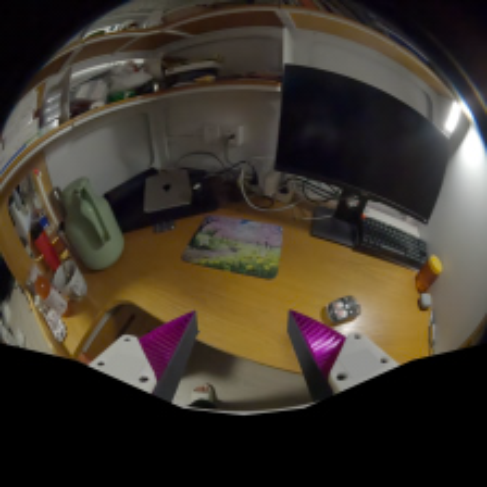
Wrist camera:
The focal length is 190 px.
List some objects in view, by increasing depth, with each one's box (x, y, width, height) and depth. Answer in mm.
- green plastic pitcher: [61, 178, 63, 92], 357 mm
- computer mouse: [324, 296, 37, 28], 378 mm
- black keyboard: [354, 217, 74, 53], 520 mm
- colorful mouse pad: [183, 215, 100, 63], 556 mm
- silver laptop: [143, 170, 48, 43], 680 mm

